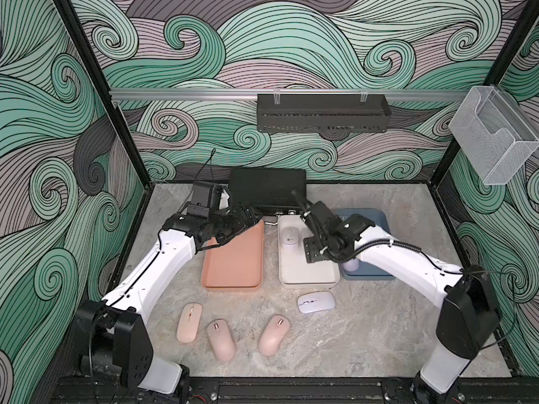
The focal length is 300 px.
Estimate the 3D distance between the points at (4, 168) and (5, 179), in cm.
2.3
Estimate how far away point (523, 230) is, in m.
0.838
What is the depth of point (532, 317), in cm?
80.6
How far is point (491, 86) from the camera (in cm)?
91.1
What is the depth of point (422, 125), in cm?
109.0
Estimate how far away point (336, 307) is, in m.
0.897
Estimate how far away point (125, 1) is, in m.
0.793
